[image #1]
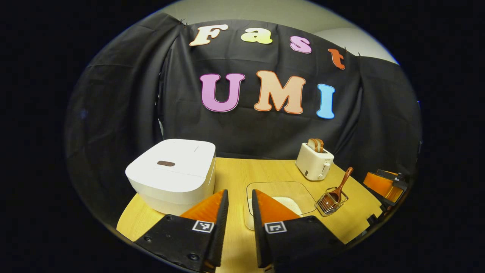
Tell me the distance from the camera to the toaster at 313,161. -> approximately 47.5 cm
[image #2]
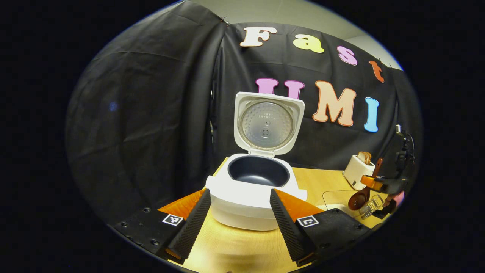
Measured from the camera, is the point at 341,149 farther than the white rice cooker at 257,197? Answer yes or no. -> yes
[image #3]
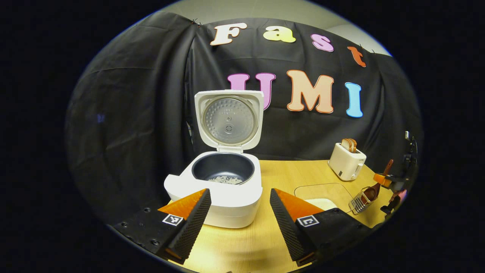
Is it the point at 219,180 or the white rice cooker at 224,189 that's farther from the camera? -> the point at 219,180
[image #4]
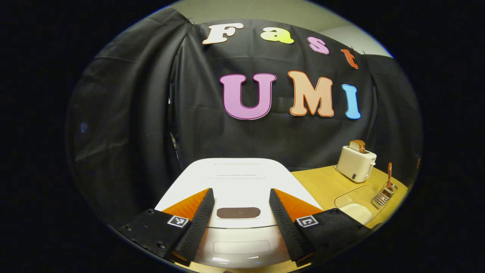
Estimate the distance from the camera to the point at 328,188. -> approximately 38.3 cm
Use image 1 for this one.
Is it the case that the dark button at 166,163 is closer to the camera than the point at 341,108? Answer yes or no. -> yes
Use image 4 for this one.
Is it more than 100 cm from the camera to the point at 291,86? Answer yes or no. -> no
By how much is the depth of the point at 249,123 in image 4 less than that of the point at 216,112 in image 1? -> 10.4 cm
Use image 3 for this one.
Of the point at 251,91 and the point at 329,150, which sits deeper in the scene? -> the point at 329,150
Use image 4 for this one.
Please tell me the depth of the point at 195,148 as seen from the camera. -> approximately 62.0 cm
